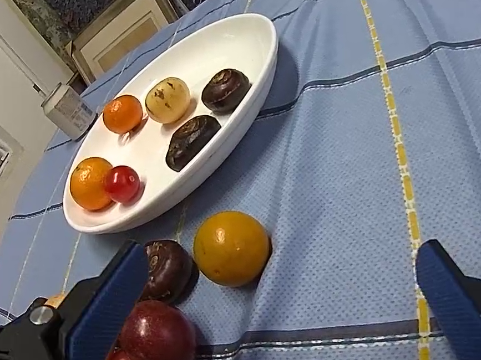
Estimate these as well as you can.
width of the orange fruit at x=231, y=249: 3.7 centimetres
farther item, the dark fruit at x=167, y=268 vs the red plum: The dark fruit
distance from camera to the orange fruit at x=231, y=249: 15.1 centimetres
